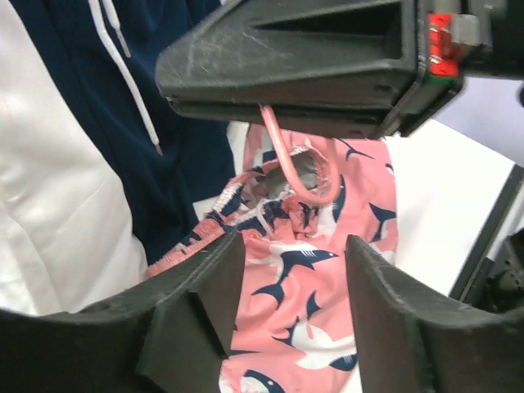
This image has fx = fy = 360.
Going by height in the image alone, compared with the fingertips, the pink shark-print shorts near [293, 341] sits lower.
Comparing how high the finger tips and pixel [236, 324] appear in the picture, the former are higher.
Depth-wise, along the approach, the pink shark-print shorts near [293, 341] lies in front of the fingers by 4 cm.
